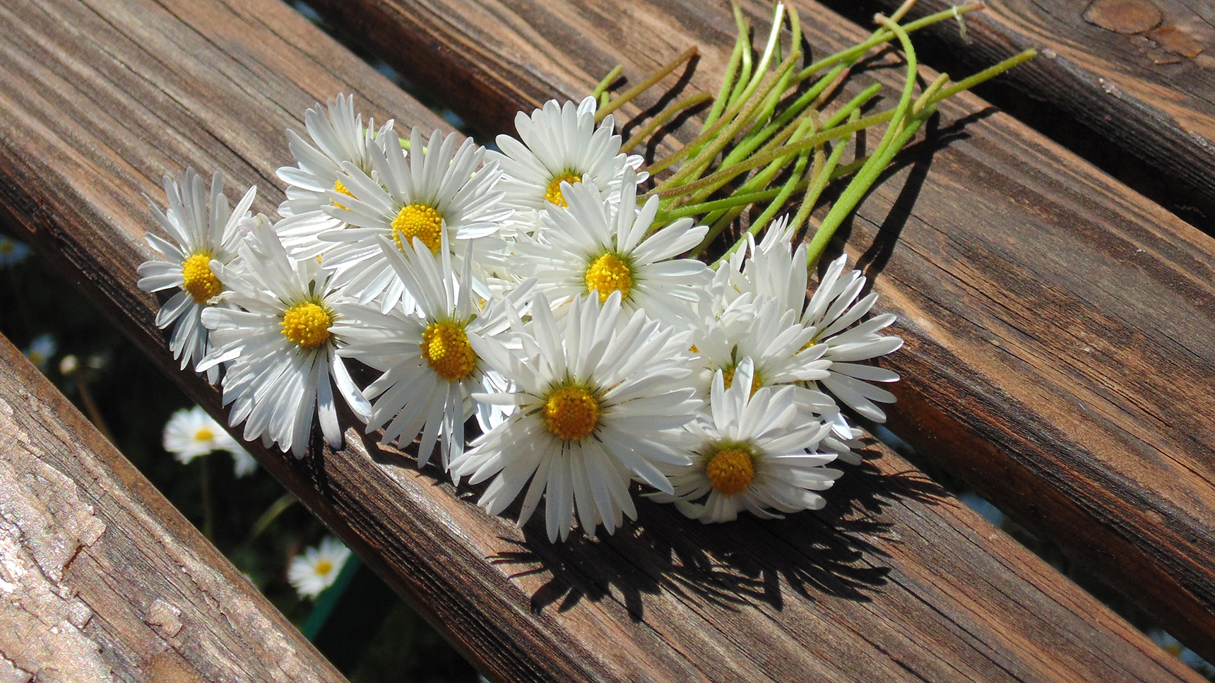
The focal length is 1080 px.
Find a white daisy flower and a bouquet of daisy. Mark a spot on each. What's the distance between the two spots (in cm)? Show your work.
White daisy flower: pixel (583, 414), depth ≈ 11.9 cm
Bouquet of daisy: pixel (562, 289), depth ≈ 12.5 cm
Difference in the image plane ≈ 1.4 cm
Depth difference = 12.5 − 11.9 = 0.6 cm
Distance = √(difference in the image plane² + depth difference²) = √(1.4² + 0.6²) = 1.5 cm
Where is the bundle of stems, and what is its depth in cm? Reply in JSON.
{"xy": [788, 126], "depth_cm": 16.8}
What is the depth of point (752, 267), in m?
0.125
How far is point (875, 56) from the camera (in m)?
0.181
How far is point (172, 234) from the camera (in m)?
0.142
